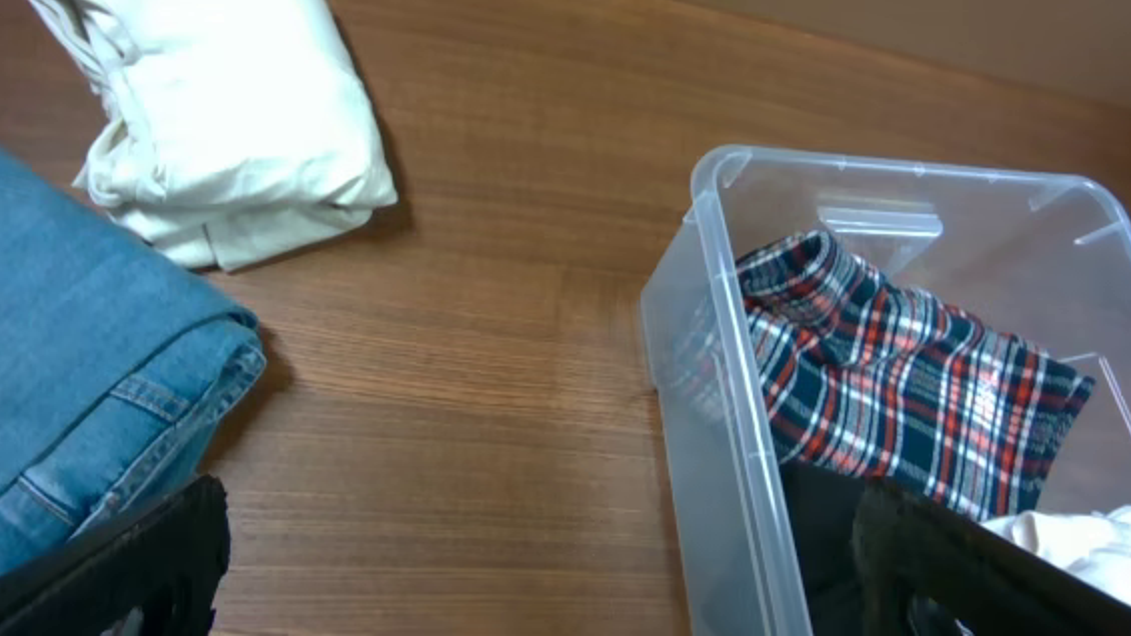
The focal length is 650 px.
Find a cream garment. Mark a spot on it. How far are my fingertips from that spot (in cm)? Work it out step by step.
Where the fingertips would meet: at (540, 507), depth ≈ 9.5 cm
Cream garment: at (225, 107), depth ≈ 35.2 cm
Forward = object depth - fingertip depth = 35.2 - 9.5 = 25.7 cm
Right of the fingertips ≈ -17.5 cm
Down from the fingertips ≈ -12.7 cm
Distance = sqrt(forward^2 + right^2 + down^2) = sqrt(25.7^2 + (-17.5)^2 + (-12.7)^2) = 33.6 cm
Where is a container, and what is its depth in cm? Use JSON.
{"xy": [707, 377], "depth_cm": 32.0}
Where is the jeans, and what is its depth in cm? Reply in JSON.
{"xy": [25, 357], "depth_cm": 29.4}
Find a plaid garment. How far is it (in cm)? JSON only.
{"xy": [887, 377], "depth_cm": 38.2}
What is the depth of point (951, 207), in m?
0.384
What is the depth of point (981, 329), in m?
0.399
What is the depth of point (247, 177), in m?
0.338
